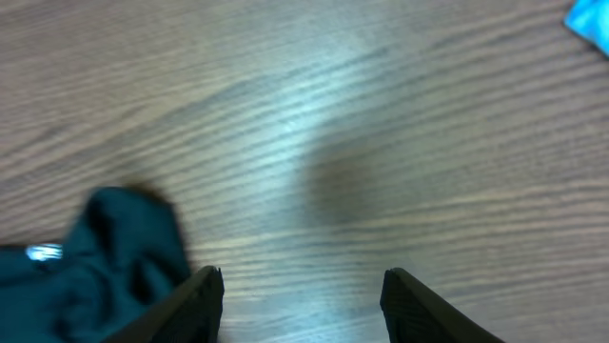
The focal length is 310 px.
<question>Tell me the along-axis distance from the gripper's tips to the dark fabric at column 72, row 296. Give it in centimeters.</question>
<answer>Something like 12.0 cm.</answer>
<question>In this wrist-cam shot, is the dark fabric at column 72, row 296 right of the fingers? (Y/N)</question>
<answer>N.</answer>
